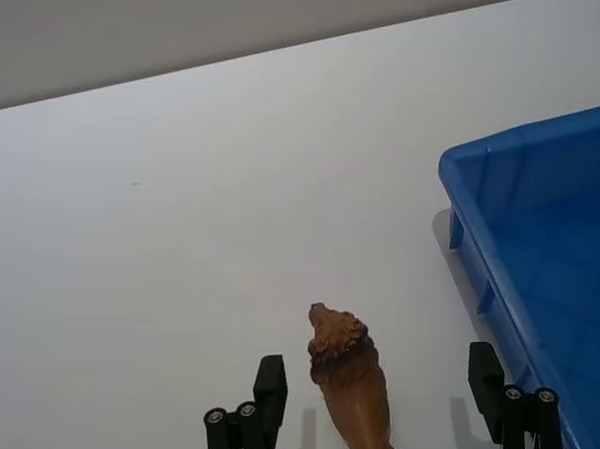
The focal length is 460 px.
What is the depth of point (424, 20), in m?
0.46
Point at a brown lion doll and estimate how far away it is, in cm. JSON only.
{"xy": [348, 375], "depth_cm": 20.8}
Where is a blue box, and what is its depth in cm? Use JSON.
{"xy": [561, 199], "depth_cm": 31.2}
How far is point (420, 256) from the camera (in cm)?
30.5
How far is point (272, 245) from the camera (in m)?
0.32
